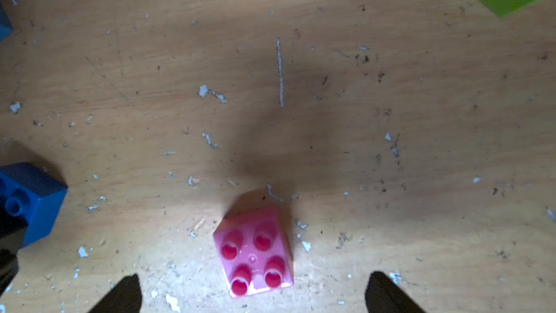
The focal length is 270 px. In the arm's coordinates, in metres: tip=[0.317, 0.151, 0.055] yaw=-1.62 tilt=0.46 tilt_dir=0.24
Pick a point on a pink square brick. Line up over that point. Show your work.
Pink square brick: pixel (251, 237)
Spot straight below the gripper: (255, 252)
Gap right in the picture ~ -0.002 m
Gap up in the picture ~ 0.006 m
Picture right, in the arm's axes = (cos(yaw), sin(yaw)) = (cos(-1.62), sin(-1.62)) = (-0.049, -0.999)
Picture up, in the arm's axes = (-sin(yaw), cos(yaw)) = (0.999, -0.049)
Move = gap right * picture right + gap up * picture up = -0.002 * (-0.049, -0.999) + 0.006 * (0.999, -0.049) = (0.006, 0.002) m
Target = tip + move = (0.317, 0.151) + (0.006, 0.002) = (0.323, 0.153) m
Length of the move = sqrt(0.006**2 + 0.002**2) = 0.006 m
Lined up already (within 0.02 m)? 0.006 < 0.02, so yes
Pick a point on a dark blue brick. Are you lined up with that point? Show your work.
Dark blue brick: pixel (18, 187)
Spot straight below the gripper: (255, 252)
Gap right in the picture ~ -0.126 m
Gap up in the picture ~ 0.024 m
Picture right, in the arm's axes = (cos(yaw), sin(yaw)) = (cos(-1.62), sin(-1.62)) = (-0.049, -0.999)
Picture up, in the arm's axes = (-sin(yaw), cos(yaw)) = (0.999, -0.049)
Move = gap right * picture right + gap up * picture up = -0.126 * (-0.049, -0.999) + 0.024 * (0.999, -0.049) = (0.030, 0.125) m
Target = tip + move = (0.317, 0.151) + (0.030, 0.125) = (0.347, 0.276) m
Length of the move = sqrt(0.030**2 + 0.125**2) = 0.129 m
Lined up (within 0.02 m)? 0.129 >= 0.02, so no
